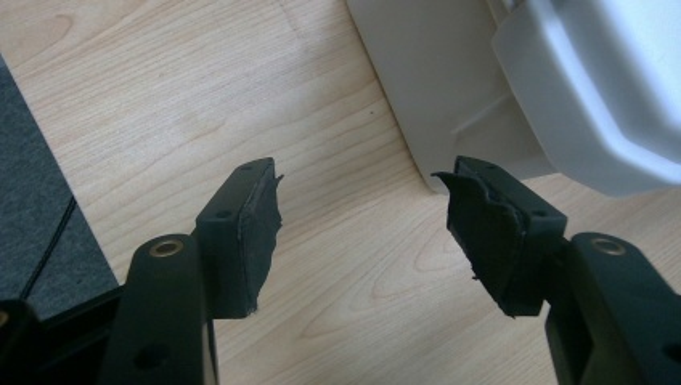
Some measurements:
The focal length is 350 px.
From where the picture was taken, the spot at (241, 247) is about 79 mm away.
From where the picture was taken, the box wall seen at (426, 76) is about 169 mm away.
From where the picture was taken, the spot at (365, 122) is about 218 mm away.
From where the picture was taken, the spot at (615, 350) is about 54 mm away.
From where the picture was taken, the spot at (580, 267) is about 68 mm away.
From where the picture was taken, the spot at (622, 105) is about 79 mm away.
